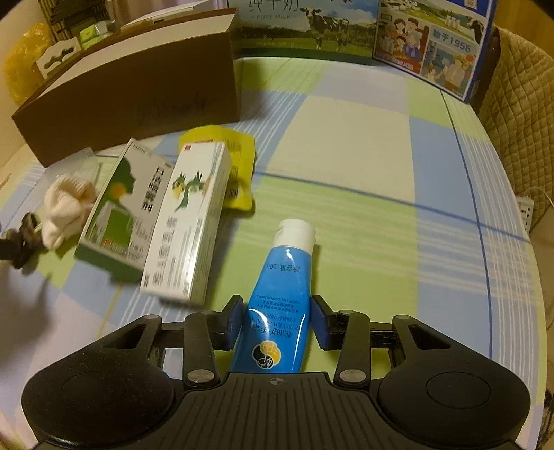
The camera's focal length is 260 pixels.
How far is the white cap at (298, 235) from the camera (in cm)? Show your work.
True size ≈ 2.3 cm
Edge pixels: (277, 231), (314, 239)
Apparent size = √((314 − 277)² + (239 − 231)²) = 38 px
Distance from the camera = focal length × true size ÷ apparent size = 260 × 2.3 ÷ 38 = 15.7 cm
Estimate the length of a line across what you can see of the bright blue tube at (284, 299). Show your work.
True size ≈ 3.1 cm
Edge pixels: (253, 292), (309, 306)
Apparent size = √((309 − 253)² + (306 − 292)²) = 58 px
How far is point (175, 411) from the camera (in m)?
0.045
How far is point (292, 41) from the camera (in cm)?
38.5
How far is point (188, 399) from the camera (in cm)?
4.8
